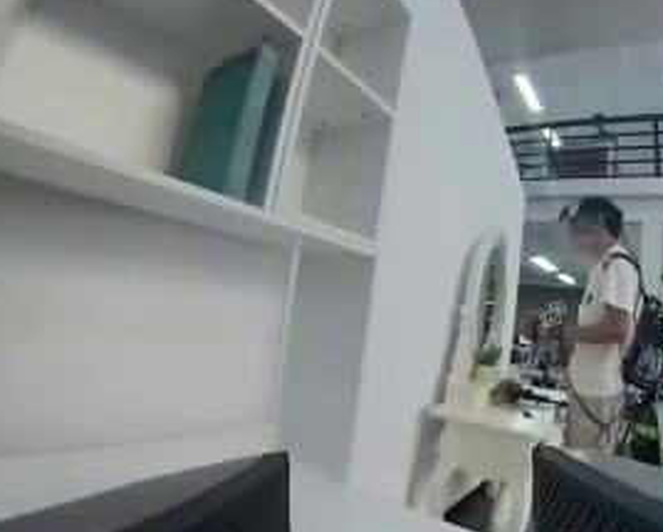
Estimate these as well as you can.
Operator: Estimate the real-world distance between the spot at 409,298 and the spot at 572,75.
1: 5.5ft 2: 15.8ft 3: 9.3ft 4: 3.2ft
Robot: 2: 15.8ft
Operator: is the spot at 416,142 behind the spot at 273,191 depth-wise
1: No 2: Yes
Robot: 2: Yes
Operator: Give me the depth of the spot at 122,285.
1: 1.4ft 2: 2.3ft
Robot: 2: 2.3ft
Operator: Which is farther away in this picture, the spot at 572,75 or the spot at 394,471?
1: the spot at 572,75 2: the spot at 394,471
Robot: 1: the spot at 572,75
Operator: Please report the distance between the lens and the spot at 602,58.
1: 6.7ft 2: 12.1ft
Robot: 2: 12.1ft
